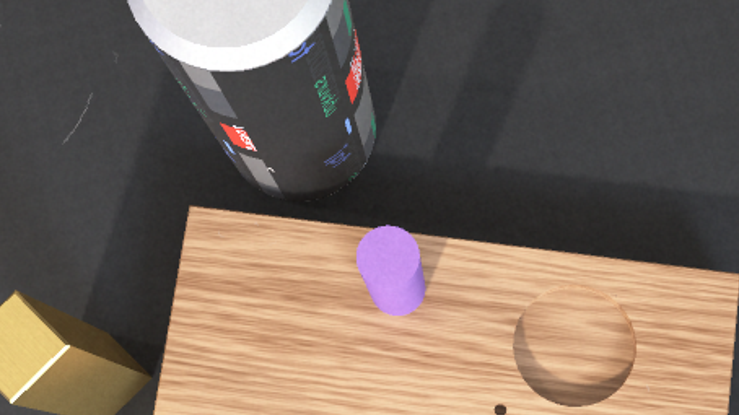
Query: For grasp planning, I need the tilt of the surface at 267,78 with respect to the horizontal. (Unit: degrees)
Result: 90
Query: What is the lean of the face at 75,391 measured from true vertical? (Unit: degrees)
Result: 0
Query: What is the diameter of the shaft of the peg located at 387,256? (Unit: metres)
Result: 0.018
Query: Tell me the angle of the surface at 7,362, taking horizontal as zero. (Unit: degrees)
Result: 0
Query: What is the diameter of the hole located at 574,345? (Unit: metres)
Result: 0.040
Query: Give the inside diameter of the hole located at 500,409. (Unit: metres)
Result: 0.004
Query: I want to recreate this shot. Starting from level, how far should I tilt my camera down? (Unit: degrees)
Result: 75
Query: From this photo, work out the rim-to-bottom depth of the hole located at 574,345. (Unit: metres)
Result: 0.007
